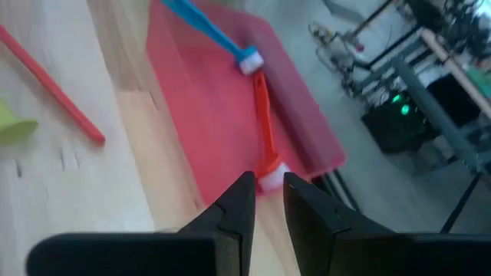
Question: Report the distance the red brush seen at column 89, row 129 lies ahead of the fingertips along the gripper's heading. A rough figure will do.
Answer: Looks like 11 cm.

Question: What lateral offset separates the red brush seen at column 89, row 129 from the gripper's fingertips? A rough figure will do.
Answer: 15 cm to the left.

Question: Work out how much the end effector should move sideways and vertically to point at the blue brush seen at column 249, row 60. A rough figure will do.
Answer: Just 0 cm to the left and 3 cm up.

Question: Give the along-axis distance from the fingertip plane to the blue brush seen at column 249, row 60. A rough figure will do.
Answer: Approximately 32 cm.

